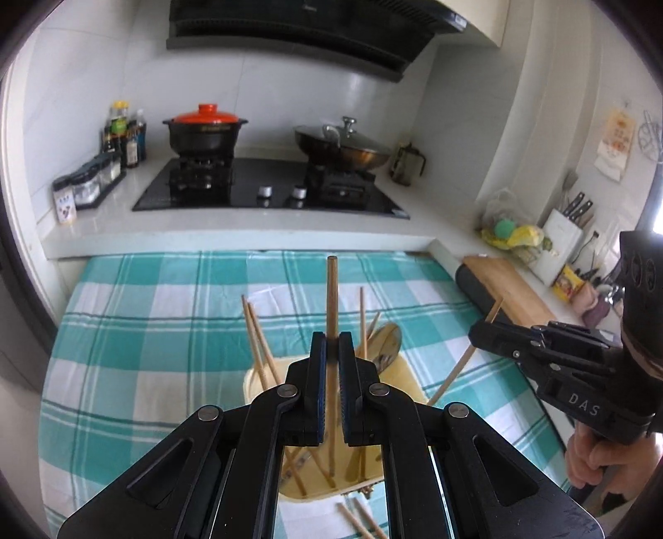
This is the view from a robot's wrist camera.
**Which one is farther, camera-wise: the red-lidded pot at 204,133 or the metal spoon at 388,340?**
The red-lidded pot

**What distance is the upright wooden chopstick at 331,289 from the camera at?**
0.143 m

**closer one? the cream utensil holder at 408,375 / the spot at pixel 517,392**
The cream utensil holder at 408,375

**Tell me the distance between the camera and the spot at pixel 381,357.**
0.233 m

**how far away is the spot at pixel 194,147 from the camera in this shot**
0.540 m

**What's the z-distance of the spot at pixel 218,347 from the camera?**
0.338 m

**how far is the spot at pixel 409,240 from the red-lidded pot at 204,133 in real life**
0.601 m

